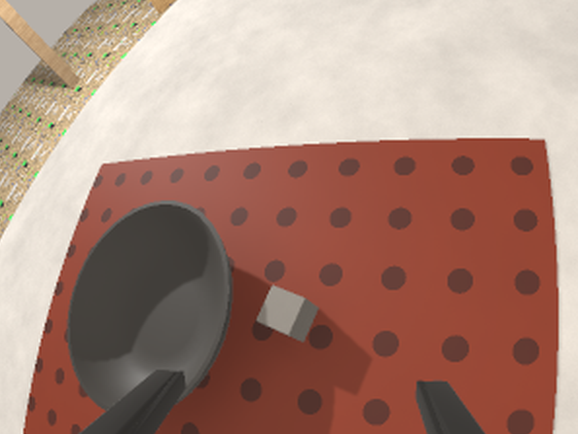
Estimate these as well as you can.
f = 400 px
Say whether the bowl near column 150, row 302 sits closer to the lens than the cube near column 287, row 314 does. Write 1 for yes and 0 for no. 0
Measure how far the cube near column 287, row 314 and the bowl near column 150, row 302 are from each other. Answer in centimeters. Round it. Write numbers in words. twelve centimetres
Find out if pixel column 394, row 283 is farther than 10 centimetres from the camera
Write 1 for yes and 0 for no. 1
Can you tell me which is farther away, pixel column 289, row 244 or pixel column 411, row 289? pixel column 289, row 244
